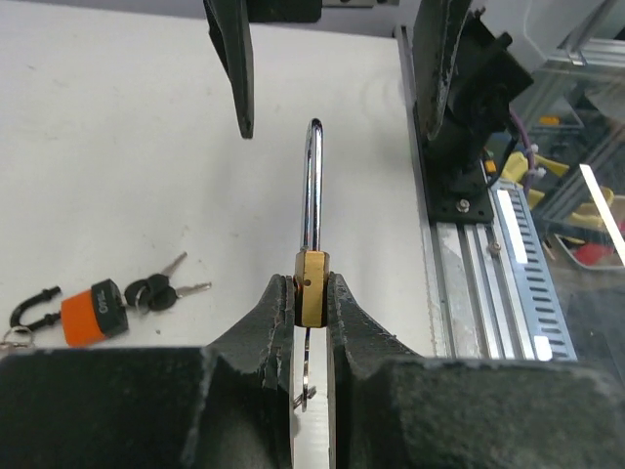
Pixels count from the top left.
Looking through the camera, pixel (33, 252) is about 34.8 centimeters away.
Looking through the camera, pixel (256, 16) is about 20.4 centimeters away.
Looking through the camera, pixel (592, 361) is about 33.1 centimeters away.
Looking through the camera, pixel (266, 316) is about 10.0 centimeters away.
